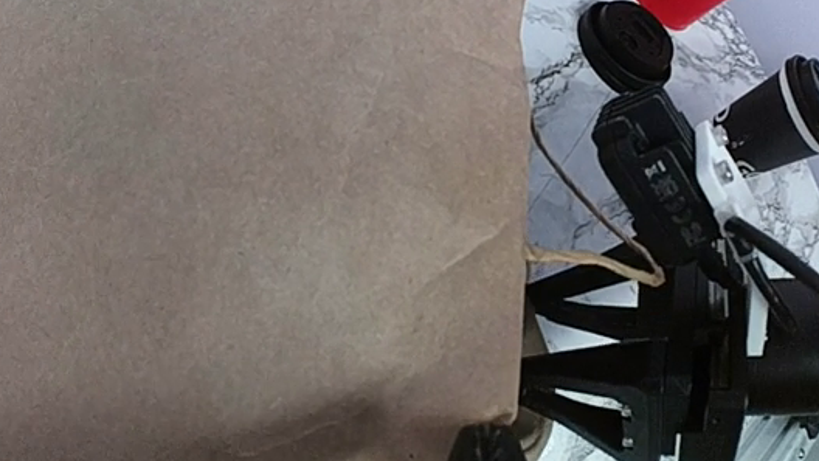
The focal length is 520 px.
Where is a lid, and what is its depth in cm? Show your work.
Location: (628, 44)
Opposite edges: (588, 8), (665, 85)
Apparent span = √((665 − 588)² + (85 − 8)²) = 109 px
True span ≈ 8.9 cm
Depth = focal length × true span / apparent span = 520 × 8.9 / 109 = 42.5 cm
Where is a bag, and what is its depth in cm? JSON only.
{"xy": [242, 146], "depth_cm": 11.0}
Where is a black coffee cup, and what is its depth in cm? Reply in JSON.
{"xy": [784, 114], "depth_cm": 37.4}
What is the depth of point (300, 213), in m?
0.112
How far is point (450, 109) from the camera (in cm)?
14.7
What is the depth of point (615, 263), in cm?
21.3
